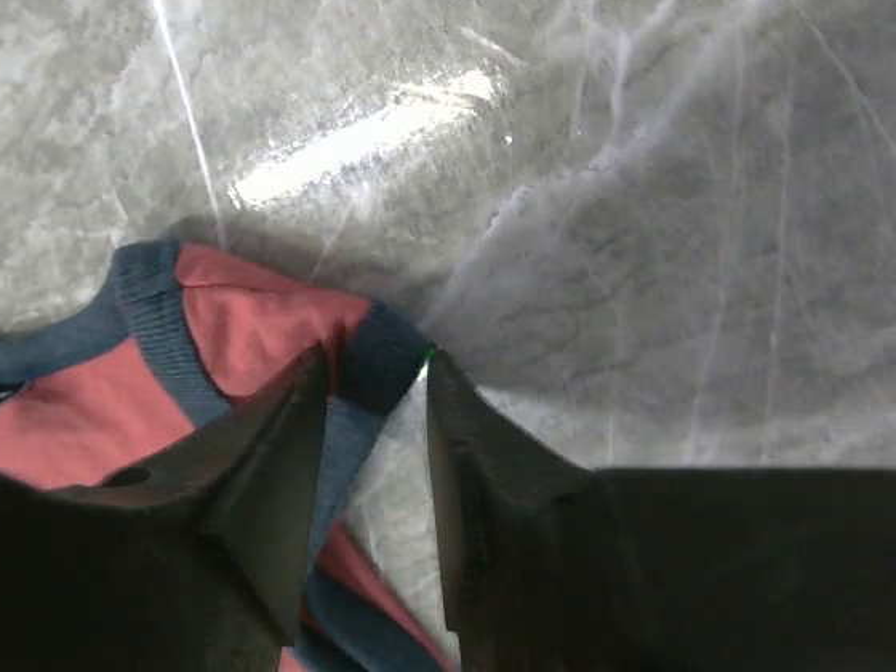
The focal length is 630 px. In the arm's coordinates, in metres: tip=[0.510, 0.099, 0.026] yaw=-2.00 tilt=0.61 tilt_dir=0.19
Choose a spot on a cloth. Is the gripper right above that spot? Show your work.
Cloth: at (186, 328)
Spot straight below the gripper: (374, 362)
Gap right in the picture ≈ -0.049 m
Gap up in the picture ≈ 0.004 m
Picture right, in the arm's axes = (cos(yaw), sin(yaw)) = (cos(-2.00), sin(-2.00)) = (-0.416, -0.909)
Picture up, in the arm's axes = (-sin(yaw), cos(yaw)) = (0.909, -0.416)
Move = gap right * picture right + gap up * picture up = -0.049 * (-0.416, -0.909) + 0.004 * (0.909, -0.416) = (0.024, 0.043) m
Target = tip + move = (0.510, 0.099) + (0.024, 0.043) = (0.534, 0.142) m
Length of the move = sqrt(0.024^2 + 0.043^2) = 0.049 m
Lined up (within 0.02 m)? 0.049 >= 0.02, so no
